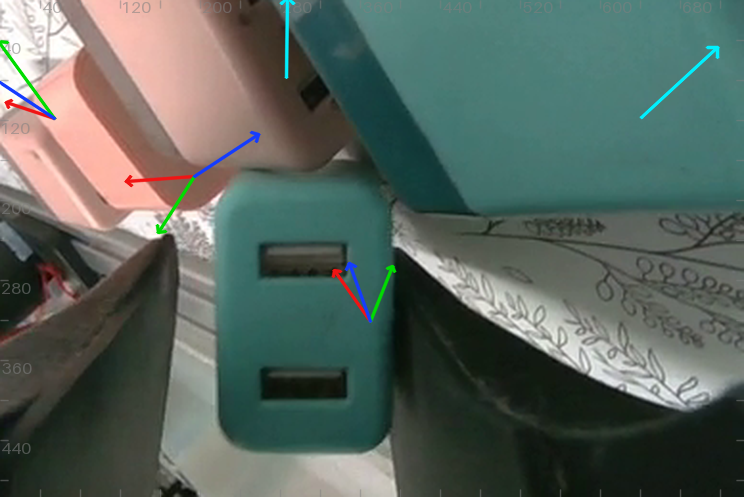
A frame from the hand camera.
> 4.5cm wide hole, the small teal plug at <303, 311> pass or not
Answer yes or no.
Yes.
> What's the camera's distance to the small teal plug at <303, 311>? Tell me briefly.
Approximately 11cm.
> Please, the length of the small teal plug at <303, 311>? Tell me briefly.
Maybe 4cm.
